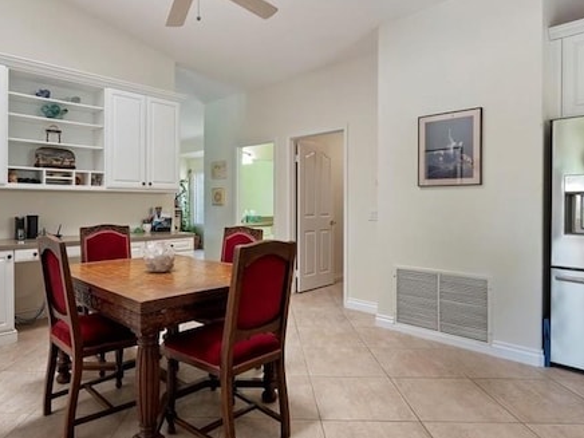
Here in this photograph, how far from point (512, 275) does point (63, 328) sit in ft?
10.4

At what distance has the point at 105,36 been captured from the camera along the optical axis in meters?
4.05

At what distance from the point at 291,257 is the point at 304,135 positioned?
3.36 meters

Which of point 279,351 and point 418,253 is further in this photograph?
point 418,253

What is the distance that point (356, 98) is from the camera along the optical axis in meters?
4.52

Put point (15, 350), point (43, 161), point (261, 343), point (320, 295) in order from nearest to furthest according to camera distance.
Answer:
point (261, 343) → point (15, 350) → point (43, 161) → point (320, 295)

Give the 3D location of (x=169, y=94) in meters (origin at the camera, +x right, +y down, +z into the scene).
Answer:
(-1.47, -1.49, 4.46)

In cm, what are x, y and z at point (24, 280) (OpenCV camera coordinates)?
(-268, 62, 368)

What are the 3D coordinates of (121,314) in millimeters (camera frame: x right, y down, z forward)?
(-818, 452, 1810)

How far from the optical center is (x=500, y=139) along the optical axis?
3255mm

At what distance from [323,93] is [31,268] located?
3.82 m

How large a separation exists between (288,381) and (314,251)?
2924 millimetres

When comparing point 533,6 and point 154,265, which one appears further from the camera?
point 533,6

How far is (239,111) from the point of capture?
5.91 meters

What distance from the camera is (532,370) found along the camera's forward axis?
122 inches

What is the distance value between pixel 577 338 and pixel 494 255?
0.73 meters

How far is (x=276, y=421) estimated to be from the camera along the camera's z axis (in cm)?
223

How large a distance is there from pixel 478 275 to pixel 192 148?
24.6 feet

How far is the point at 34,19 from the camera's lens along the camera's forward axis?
3.51 m

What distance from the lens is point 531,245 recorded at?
317cm

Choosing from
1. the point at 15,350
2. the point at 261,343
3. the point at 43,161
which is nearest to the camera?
the point at 261,343

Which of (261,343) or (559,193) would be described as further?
(559,193)

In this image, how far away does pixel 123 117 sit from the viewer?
4084 mm
